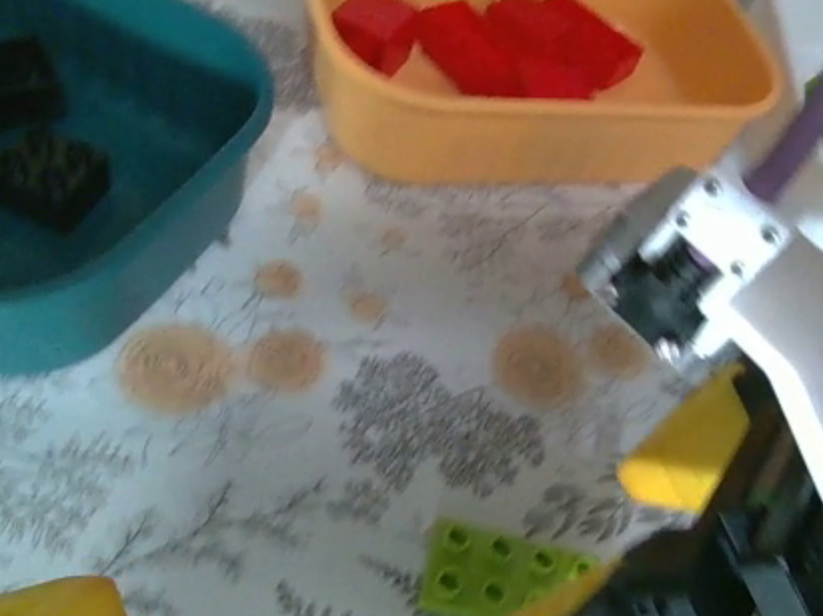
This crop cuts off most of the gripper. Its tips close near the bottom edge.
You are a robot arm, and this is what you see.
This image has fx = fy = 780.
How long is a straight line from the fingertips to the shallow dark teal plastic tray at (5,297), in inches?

About 8 in straight-line.

